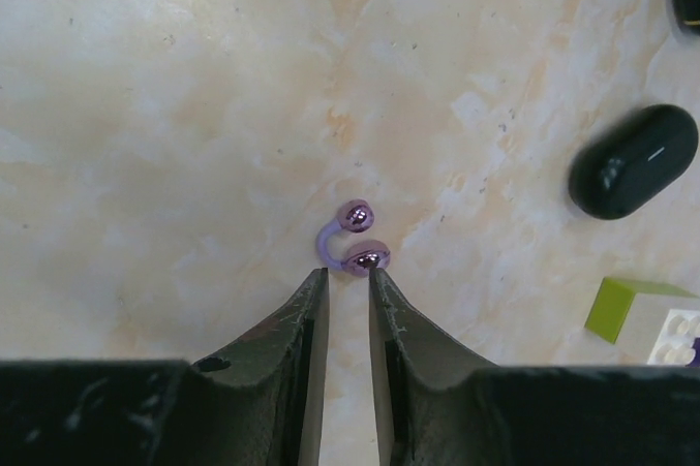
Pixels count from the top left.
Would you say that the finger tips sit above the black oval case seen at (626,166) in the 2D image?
No.
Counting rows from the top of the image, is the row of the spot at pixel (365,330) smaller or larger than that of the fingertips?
The row number is larger for the spot at pixel (365,330).
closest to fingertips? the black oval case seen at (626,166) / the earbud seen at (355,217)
Of the two candidates, the black oval case seen at (626,166) and the earbud seen at (355,217), the one nearest the TCP is the earbud.
